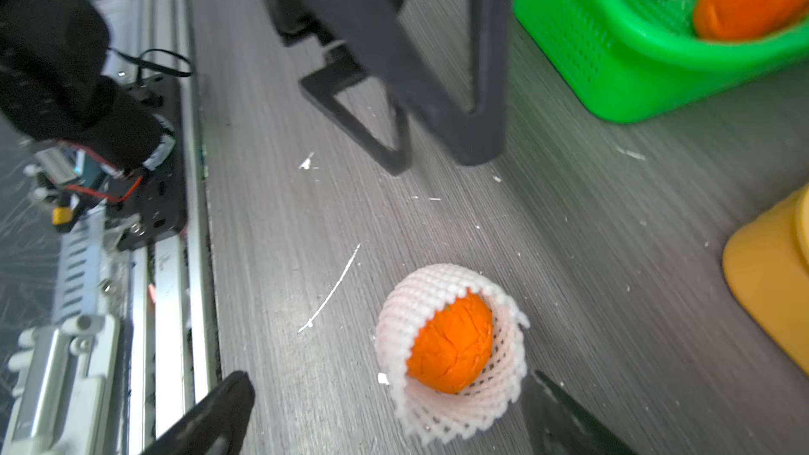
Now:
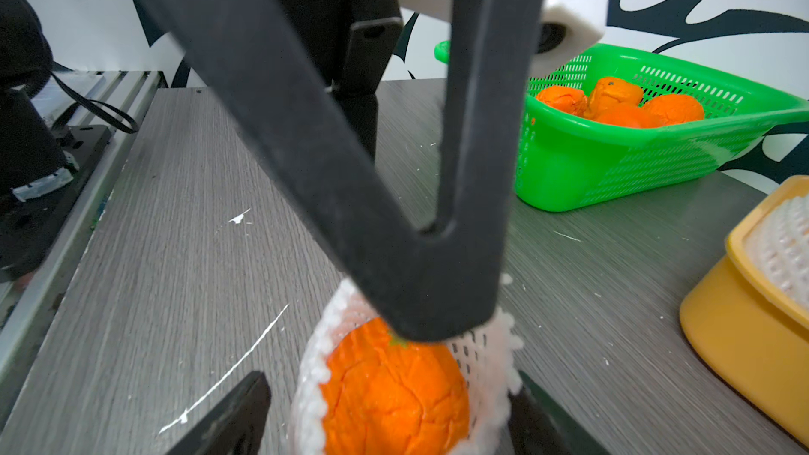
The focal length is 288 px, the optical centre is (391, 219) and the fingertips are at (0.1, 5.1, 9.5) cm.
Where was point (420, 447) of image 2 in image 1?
[456, 371]
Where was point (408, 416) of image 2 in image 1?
[448, 356]
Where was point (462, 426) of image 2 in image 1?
[485, 359]
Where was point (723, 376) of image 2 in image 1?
[744, 306]
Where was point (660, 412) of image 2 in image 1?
[663, 330]
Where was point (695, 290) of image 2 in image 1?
[751, 225]
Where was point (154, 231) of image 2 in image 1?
[247, 183]
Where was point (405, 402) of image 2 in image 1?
[446, 348]
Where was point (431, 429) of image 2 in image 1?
[463, 362]
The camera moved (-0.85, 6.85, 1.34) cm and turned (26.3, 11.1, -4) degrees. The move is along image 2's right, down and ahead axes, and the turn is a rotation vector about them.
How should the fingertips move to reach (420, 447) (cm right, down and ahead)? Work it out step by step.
Same point in image 1: (456, 371)
Lens distortion: small
Without the rotation = (456, 371) rotated by (-26.3, -11.1, 4) degrees = (394, 612)
Parallax in y = 612 - 447 = 165 px
Pixels from centre = 612 - 219 = 393 px
Depth = (focal length * move down - pixels from centre * move ahead) / parallax = (288 * 6.85 - 393 * 1.34) / 165 = (1972.8 - 526.62) / 165 = 1446.18 / 165 = 8.8 cm
Right of the camera ~ 0.9 cm
Down from the camera ~ 6.5 cm
Offset = (right, down, depth) - fingertips = (0.9, 6.5, 8.8) - (0.1, 5.1, 9.5) = (0.8, 1.4, -0.7) cm
Between the fingers? yes
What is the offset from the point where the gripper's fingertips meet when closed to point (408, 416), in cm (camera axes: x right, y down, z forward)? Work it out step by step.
Same point in image 1: (448, 356)
Lens distortion: small
Without the rotation = (448, 356) rotated by (-26.3, -11.1, 4) degrees = (383, 581)
Parallax in y = 581 - 416 = 165 px
Pixels from centre = 581 - 219 = 362 px
Depth = (focal length * move down - pixels from centre * move ahead) / parallax = (288 * 6.85 - 362 * 1.34) / 165 = (1972.8 - 485.08) / 165 = 1487.72 / 165 = 9.0 cm
Right of the camera ~ 0.5 cm
Down from the camera ~ 5.7 cm
Offset = (right, down, depth) - fingertips = (0.5, 5.7, 9.0) - (0.1, 5.1, 9.5) = (0.4, 0.6, -0.5) cm
Between the fingers? yes
